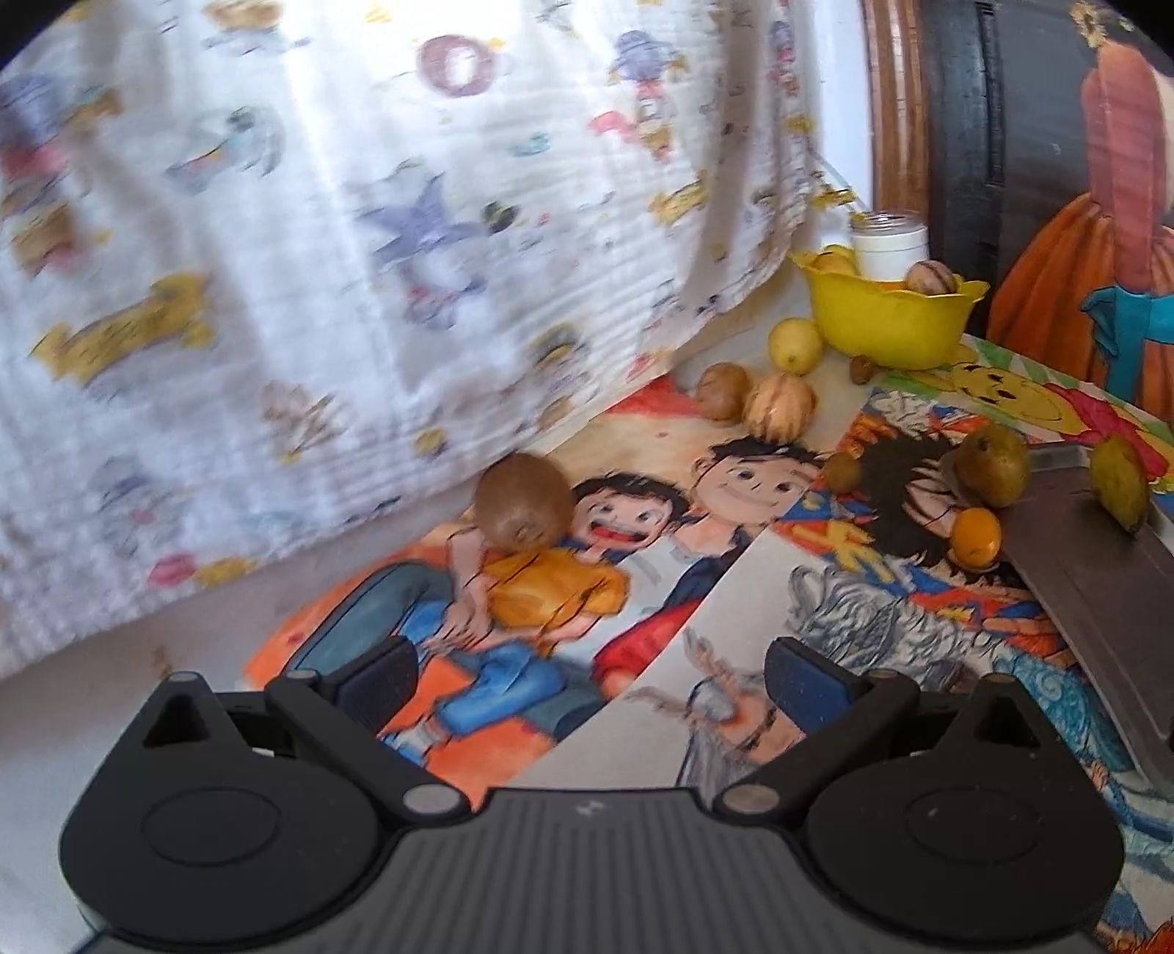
Prompt: A tight bounding box around the small orange seen at (976, 538) must grow to also include the round brown kiwi fruit seen at (523, 501). Which side edge has to be pushed outward, the right or left one?
Response: Left.

Prompt: Quick one: tapping the round brown kiwi fruit seen at (523, 501) to move it nearer the small orange seen at (976, 538). right or left side, as seen in the image?
Response: Left.

